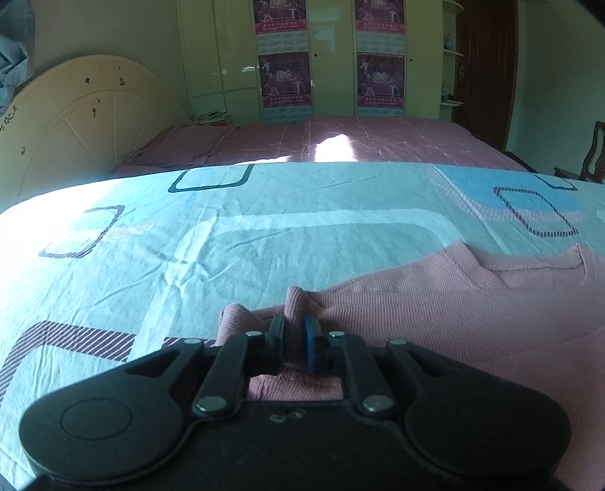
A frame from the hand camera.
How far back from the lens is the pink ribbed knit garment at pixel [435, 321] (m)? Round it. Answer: Looks like 0.16 m.
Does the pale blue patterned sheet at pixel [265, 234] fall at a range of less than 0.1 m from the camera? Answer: no
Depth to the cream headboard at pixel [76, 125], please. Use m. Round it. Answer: Maybe 0.80 m.
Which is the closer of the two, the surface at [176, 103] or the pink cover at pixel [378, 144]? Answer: The pink cover at pixel [378, 144].
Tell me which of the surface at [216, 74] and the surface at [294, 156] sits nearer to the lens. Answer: The nearer one is the surface at [294, 156].
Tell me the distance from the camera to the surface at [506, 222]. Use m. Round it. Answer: The depth is 0.23 m.
